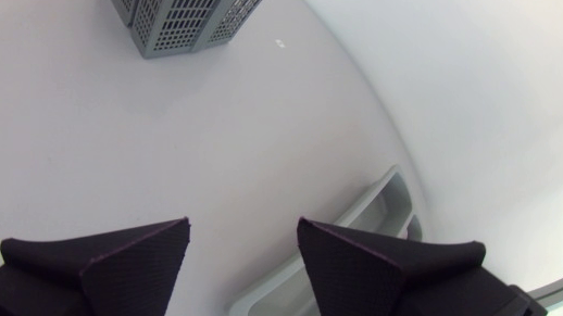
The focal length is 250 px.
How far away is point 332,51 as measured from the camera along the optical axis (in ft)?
1.786

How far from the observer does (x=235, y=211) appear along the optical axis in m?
0.240

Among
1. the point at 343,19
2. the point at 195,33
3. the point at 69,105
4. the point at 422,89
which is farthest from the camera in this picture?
the point at 343,19

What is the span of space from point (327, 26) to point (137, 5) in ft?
1.762

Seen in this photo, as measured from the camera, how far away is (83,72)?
18.2cm

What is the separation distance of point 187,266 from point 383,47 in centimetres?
63.3

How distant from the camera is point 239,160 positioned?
0.267 meters

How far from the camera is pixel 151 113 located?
219 mm

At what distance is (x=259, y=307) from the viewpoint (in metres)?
0.214

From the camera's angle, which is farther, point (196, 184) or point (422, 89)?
point (422, 89)

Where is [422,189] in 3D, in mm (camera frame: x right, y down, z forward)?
(413, 88, 633)

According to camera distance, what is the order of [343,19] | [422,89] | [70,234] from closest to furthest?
[70,234]
[422,89]
[343,19]

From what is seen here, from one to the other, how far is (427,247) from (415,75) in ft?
2.001

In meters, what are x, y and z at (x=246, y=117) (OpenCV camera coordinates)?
(-0.042, -0.049, 0.295)

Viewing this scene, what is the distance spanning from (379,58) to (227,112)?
0.486m

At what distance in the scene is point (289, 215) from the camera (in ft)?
0.921

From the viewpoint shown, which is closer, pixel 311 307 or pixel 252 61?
pixel 311 307

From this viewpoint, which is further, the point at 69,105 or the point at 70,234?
the point at 69,105

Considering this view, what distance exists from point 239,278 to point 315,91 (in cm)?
32.3

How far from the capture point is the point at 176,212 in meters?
0.202

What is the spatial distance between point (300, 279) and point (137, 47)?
0.328 metres

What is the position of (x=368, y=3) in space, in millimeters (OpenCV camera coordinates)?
(241, -395, 523)

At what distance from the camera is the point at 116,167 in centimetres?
18.1
